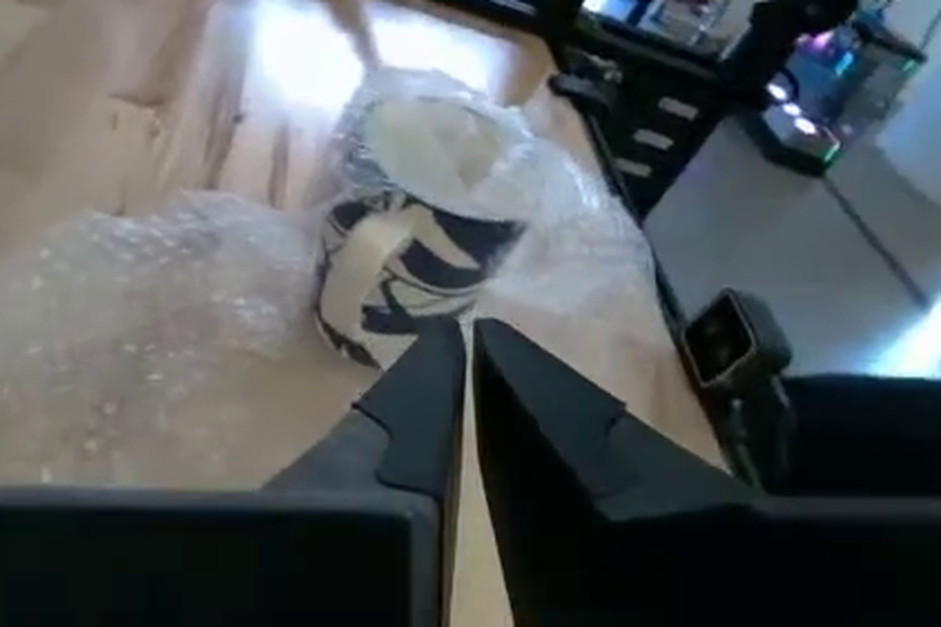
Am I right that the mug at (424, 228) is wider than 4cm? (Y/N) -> Y
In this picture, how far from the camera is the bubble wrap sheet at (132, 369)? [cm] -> The depth is 29.6cm.
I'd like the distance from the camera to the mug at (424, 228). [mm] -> I'd estimate 277mm.
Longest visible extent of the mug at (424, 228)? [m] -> I'd say 0.124m.
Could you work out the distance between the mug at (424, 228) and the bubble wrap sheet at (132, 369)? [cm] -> Around 13.4cm.
